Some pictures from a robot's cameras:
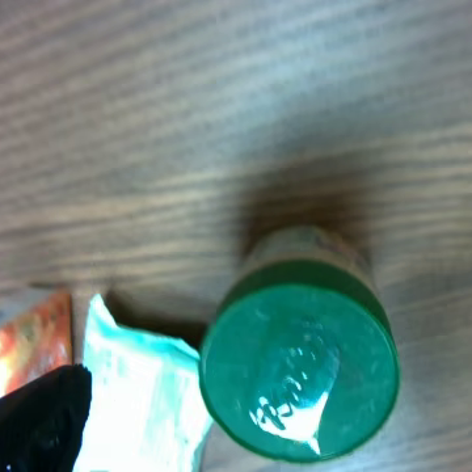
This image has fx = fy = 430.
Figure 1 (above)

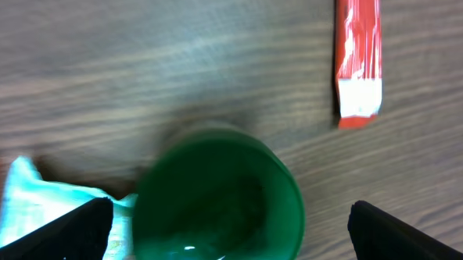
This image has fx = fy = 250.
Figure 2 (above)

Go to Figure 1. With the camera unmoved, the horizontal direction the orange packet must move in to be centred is right.
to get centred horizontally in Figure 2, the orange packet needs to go left.
